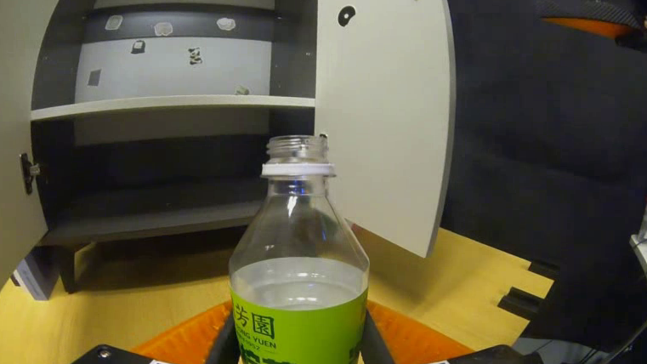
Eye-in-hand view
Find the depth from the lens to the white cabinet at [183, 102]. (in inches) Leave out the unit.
12.4
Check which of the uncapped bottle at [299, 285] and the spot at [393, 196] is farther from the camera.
spot at [393, 196]
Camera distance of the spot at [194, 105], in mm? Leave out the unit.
330
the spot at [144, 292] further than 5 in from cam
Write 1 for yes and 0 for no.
1
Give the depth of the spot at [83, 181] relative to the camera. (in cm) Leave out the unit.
44.1
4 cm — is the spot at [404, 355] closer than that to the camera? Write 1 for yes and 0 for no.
0
